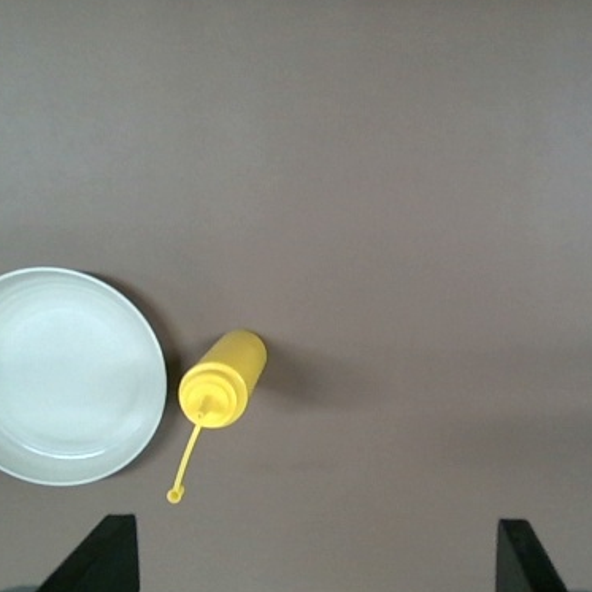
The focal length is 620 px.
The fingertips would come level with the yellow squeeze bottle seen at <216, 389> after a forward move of 0.254 m.
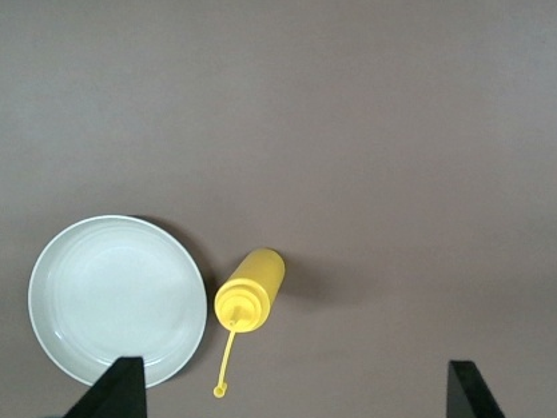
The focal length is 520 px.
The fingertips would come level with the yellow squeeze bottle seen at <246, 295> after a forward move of 0.264 m.
